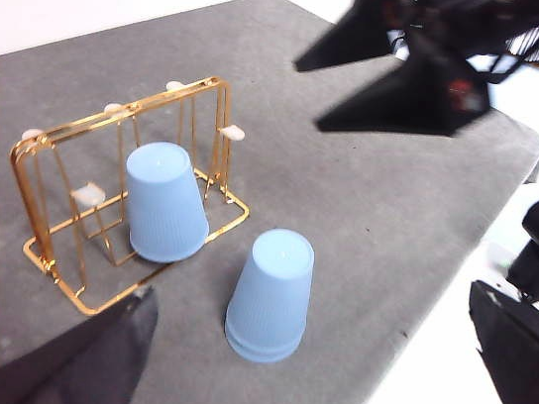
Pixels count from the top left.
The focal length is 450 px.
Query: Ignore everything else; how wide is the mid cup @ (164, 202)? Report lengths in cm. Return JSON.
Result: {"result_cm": 7.1}
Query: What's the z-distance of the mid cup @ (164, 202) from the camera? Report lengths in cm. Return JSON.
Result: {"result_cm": 42.9}
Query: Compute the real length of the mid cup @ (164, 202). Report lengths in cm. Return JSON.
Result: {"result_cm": 13.0}
